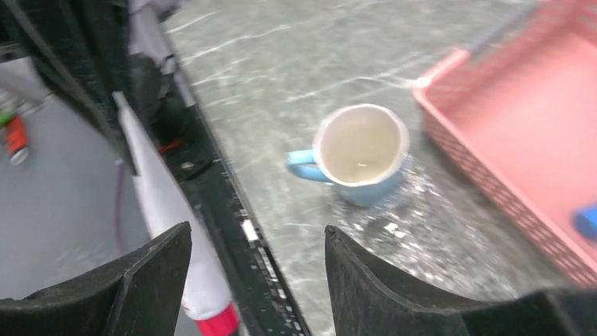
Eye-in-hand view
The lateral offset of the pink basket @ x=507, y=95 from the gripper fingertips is 11.0 in to the right.
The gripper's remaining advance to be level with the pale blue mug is 8.1 in.
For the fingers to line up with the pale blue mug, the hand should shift 4.3 in to the right.
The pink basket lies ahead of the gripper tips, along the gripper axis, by 9.9 in.
